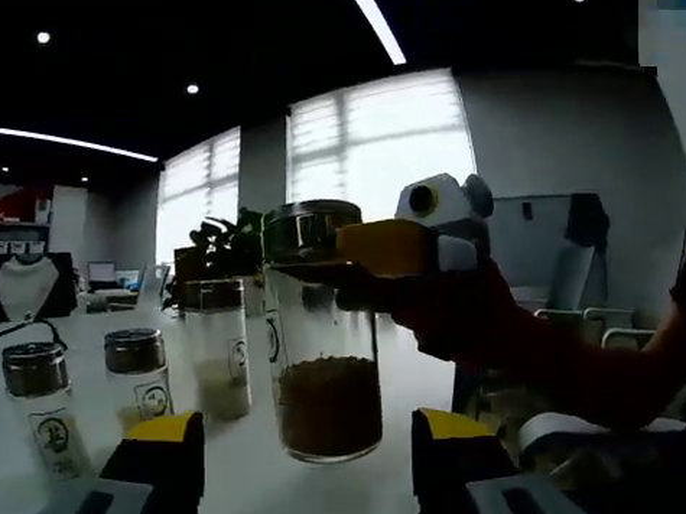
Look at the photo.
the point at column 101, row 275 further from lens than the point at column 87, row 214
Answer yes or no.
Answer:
no
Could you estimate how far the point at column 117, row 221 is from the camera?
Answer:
4.21 m
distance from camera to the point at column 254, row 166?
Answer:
3.02 m
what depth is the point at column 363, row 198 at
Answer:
2.53 m
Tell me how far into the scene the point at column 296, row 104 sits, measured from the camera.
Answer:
2.89 m
